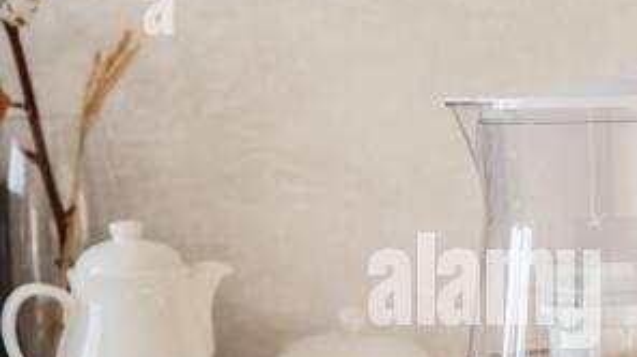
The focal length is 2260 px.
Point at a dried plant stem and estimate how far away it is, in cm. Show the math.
Position in the image: (87, 125)
Edges: (61, 282), (125, 31)
Apparent span = √((125 - 61)² + (282 - 31)²) = 259 px
True span ≈ 20.7 cm
Distance from the camera = focal length · true span / apparent span = 2260 · 20.7 / 259 = 180.6 cm
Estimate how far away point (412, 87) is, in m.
1.845
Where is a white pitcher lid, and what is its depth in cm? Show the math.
Position in the image: (128, 254)
Edges: (78, 259), (177, 252)
Apparent span = √((177 - 78)² + (259 - 252)²) = 99 px
True span ≈ 7.3 cm
Distance from the camera = focal length · true span / apparent span = 2260 · 7.3 / 99 = 166.6 cm
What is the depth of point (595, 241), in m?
1.401
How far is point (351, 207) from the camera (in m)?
1.864
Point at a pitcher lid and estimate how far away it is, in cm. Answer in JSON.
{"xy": [616, 95], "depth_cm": 136.6}
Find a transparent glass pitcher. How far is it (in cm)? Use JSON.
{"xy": [616, 302], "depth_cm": 138.3}
